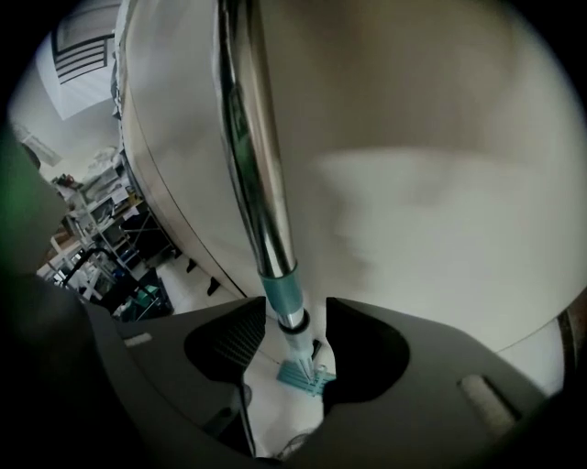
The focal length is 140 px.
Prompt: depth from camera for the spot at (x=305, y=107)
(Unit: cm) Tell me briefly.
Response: Close to 7.7 centimetres.

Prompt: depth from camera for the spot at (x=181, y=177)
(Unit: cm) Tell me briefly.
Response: Close to 22.7 centimetres.

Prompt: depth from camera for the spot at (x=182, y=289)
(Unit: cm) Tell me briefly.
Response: Close to 108.6 centimetres.

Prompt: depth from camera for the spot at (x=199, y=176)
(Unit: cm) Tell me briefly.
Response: Close to 18.9 centimetres.

